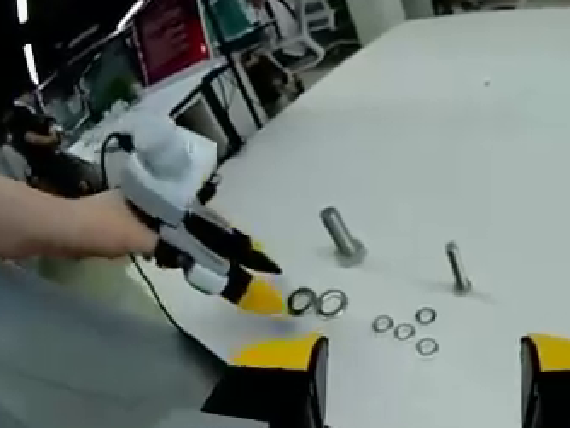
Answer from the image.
Measured from the camera, the farther of point (444, 55) and point (125, 208) is point (444, 55).
Point (221, 69) appears at a camera distance of 76.7 centimetres.
Relative to the camera, point (191, 270) sits at a depth of 30.0 centimetres.
Measured in 3D, the distance from point (125, 208) to point (444, 55) is 76.1 centimetres.
The Euclidean distance from point (403, 285) to point (147, 214) measures 24.2 centimetres.
